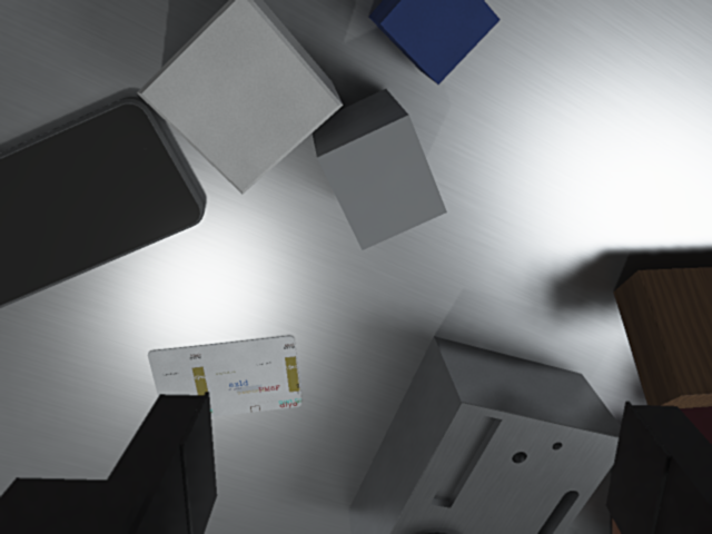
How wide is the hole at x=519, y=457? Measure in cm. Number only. 1
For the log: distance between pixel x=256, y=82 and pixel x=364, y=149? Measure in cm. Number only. 5
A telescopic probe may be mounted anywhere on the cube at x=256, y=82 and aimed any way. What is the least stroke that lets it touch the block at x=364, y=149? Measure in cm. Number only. 1
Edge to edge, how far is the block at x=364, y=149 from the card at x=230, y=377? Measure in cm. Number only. 9
